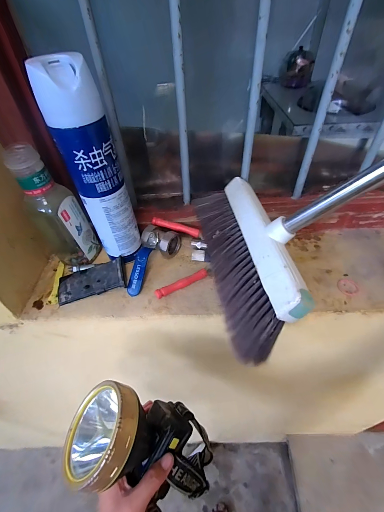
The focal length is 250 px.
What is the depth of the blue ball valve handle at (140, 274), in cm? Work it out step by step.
Edge pixels: (146, 247), (132, 297)
True size ≈ 8.3 cm
Size in the image = √((146 - 132)² + (297 - 247)²) = 52 px
Depth = focal length · true size / size in the image = 250 · 8.3 / 52 = 39.9 cm
